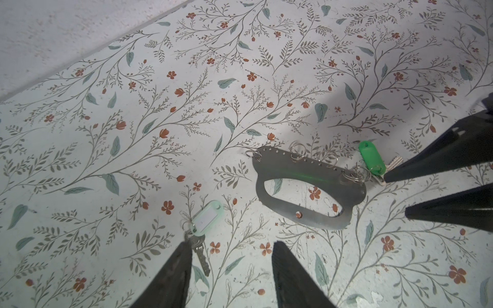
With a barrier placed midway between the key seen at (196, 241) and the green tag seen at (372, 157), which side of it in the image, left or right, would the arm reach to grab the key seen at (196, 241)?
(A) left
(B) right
A
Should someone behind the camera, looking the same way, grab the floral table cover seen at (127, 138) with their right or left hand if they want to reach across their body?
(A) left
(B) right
B
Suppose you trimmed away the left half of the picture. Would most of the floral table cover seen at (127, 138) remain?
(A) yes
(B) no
B
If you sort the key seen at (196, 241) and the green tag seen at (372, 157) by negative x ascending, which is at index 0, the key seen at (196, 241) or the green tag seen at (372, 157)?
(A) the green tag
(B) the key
A
